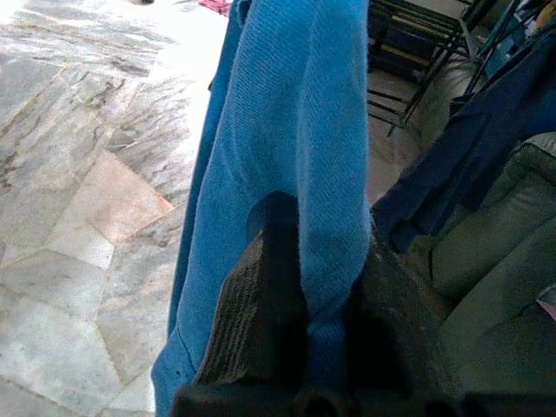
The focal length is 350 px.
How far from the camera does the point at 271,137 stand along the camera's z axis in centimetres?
8.6

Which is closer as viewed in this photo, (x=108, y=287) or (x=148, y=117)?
(x=108, y=287)

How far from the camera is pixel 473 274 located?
87.0cm

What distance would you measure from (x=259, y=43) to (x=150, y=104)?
4.534ft

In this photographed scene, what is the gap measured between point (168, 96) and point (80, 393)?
106.4 centimetres

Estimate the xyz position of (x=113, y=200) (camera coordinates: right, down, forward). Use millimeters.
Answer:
(-461, -10, 987)

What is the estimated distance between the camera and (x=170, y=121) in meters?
1.288

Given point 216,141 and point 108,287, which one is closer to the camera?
point 216,141

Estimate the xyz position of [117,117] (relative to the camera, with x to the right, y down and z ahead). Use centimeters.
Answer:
(-55.9, -30.1, 123.1)

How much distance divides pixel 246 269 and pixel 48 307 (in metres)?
0.879

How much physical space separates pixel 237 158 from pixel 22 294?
0.889m

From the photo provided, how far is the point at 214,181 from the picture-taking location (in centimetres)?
10.6

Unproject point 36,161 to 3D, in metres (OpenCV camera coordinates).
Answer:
(-0.693, -0.123, 1.013)

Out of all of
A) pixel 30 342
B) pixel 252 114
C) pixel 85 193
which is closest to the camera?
pixel 252 114

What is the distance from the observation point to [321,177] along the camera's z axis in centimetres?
6.0

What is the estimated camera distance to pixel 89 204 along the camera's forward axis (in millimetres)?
960

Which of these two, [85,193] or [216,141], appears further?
[85,193]

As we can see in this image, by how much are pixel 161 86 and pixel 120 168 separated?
1.674 feet

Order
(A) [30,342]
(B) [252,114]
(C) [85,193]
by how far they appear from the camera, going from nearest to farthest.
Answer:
(B) [252,114] → (A) [30,342] → (C) [85,193]

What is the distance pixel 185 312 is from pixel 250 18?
9.9 centimetres

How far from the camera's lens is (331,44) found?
2.44 inches

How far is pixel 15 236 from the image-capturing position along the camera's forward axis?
84.7 cm

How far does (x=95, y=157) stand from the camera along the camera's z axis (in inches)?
42.49
